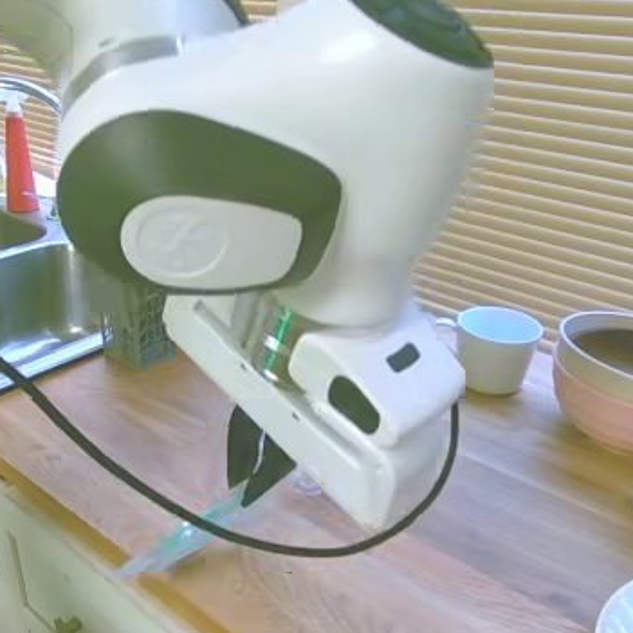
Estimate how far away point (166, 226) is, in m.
0.26
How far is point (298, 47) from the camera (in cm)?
25.5
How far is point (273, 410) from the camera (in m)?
0.42
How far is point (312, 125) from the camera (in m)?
0.26
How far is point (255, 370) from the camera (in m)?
0.42
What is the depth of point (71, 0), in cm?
31.8
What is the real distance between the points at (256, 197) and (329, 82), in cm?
4.9
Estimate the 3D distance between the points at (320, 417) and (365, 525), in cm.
6.6
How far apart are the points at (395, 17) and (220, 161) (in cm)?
8.1
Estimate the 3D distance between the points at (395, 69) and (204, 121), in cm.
7.0
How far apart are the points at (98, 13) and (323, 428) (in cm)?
23.5
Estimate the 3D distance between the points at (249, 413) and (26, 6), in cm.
25.0
